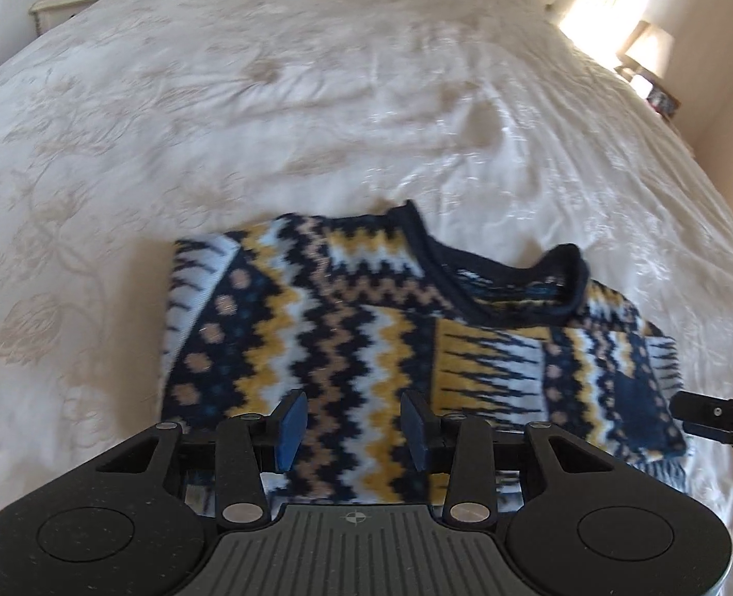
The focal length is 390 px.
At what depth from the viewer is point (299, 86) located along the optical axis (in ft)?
1.146

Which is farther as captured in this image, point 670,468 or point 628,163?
point 628,163

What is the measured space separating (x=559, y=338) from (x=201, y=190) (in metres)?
0.267

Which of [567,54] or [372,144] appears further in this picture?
[567,54]

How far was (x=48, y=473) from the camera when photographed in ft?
0.394

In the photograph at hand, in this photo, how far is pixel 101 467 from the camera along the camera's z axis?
0.065 metres

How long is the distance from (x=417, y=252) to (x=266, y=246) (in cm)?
9.7

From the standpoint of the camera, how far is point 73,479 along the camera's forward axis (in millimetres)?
56

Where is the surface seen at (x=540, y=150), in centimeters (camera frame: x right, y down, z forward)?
(20.9, -17.9, 40.6)

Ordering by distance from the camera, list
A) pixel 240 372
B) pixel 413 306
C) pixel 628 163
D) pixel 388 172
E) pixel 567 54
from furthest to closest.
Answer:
1. pixel 567 54
2. pixel 628 163
3. pixel 388 172
4. pixel 413 306
5. pixel 240 372

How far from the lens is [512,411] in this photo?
8.12 inches

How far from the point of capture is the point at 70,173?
0.215 m

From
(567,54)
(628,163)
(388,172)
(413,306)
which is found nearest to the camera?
(413,306)

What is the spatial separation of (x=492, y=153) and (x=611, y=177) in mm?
237

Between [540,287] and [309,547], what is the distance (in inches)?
10.63

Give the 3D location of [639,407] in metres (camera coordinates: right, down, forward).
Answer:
(0.211, 0.081, 0.232)

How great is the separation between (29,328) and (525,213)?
0.380 metres

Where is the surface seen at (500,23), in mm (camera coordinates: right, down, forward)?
(379, -770, 825)

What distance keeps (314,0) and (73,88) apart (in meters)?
0.535

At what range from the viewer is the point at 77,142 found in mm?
233

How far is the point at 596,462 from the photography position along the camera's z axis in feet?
0.236

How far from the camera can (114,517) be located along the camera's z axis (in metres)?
0.049

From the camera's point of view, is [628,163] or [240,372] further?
[628,163]
